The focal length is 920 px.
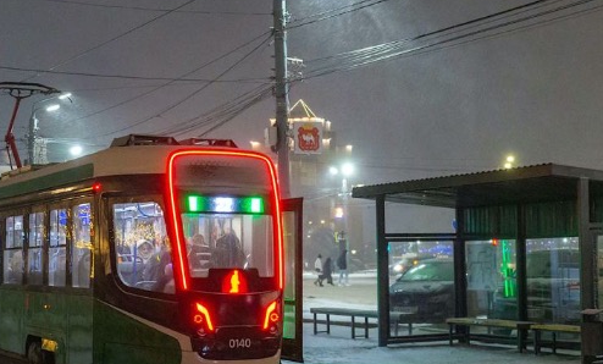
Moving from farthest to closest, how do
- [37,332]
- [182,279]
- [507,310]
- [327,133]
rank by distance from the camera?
[327,133]
[507,310]
[37,332]
[182,279]

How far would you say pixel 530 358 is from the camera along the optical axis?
14.8 meters

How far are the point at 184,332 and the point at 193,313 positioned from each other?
0.83ft

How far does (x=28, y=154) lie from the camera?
3254cm

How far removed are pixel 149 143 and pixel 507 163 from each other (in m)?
29.6

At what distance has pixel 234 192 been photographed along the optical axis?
11849mm

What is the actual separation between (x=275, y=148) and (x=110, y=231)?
8.83 metres

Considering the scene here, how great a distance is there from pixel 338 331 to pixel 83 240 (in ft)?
33.6

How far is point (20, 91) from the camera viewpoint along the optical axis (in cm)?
2128

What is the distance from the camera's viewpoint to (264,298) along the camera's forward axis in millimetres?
11679

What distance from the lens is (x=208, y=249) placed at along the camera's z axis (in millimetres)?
11572

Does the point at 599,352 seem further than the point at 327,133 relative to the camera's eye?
No

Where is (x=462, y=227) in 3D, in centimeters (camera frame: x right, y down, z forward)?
(311, 89, 1768)

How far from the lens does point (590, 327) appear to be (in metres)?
12.5

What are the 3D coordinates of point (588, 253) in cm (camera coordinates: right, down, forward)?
(418, 103, 1306)

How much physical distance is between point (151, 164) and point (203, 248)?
123cm

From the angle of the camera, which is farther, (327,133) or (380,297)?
(327,133)

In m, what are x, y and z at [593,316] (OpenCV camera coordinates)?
(4.10, 1.89, 12.55)

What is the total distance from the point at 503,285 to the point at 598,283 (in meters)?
2.95

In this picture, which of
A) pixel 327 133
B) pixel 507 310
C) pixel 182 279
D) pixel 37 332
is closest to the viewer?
pixel 182 279

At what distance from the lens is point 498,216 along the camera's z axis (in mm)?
16975

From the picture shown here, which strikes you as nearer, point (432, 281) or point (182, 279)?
point (182, 279)

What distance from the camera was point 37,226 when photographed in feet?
47.1
